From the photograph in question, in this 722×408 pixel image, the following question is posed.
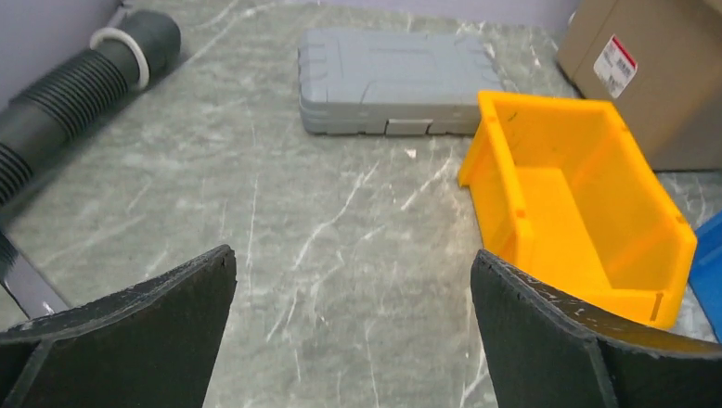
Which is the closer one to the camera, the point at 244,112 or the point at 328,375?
the point at 328,375

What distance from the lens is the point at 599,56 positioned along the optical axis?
1.392 feet

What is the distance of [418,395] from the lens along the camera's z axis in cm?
25.1

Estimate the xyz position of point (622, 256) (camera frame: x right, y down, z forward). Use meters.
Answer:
(0.201, 0.040, 0.301)

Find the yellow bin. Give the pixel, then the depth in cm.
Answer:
[572,197], 36.6 cm

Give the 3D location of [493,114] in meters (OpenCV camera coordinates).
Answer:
(0.102, -0.069, 0.306)

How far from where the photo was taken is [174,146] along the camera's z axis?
0.358m

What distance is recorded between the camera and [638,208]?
28.6cm

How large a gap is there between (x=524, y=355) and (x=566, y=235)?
27.9 cm

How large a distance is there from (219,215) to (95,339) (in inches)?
9.95

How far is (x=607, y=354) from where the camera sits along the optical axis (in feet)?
0.207

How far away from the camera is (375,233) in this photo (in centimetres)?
32.3

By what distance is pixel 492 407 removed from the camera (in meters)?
0.251

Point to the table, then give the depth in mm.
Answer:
(348, 216), 330 mm

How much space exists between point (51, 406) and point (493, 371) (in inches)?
4.23

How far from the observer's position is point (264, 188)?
1.110 feet

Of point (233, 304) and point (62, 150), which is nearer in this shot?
point (233, 304)

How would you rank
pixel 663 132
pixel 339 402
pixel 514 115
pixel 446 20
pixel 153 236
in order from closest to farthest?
pixel 339 402
pixel 153 236
pixel 514 115
pixel 663 132
pixel 446 20
